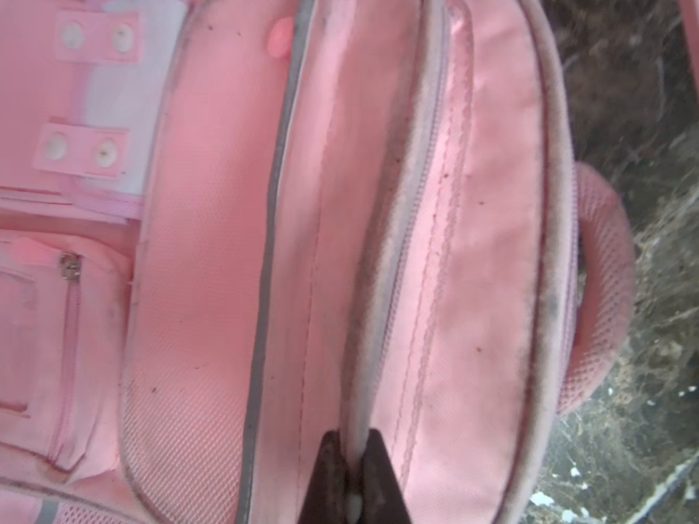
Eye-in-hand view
Q1. How far from the camera would you say the point at (241, 36) is?
A1. I'd estimate 0.157 m.

Q2. How far from the camera would you say the point at (33, 392) is?
A2. I'd estimate 0.201 m.

Q3. How far from the camera would you say the point at (77, 8) is?
A3. I'd estimate 0.200 m.

Q4. How far from the camera would you say the point at (187, 513) is?
A4. I'd estimate 0.140 m.

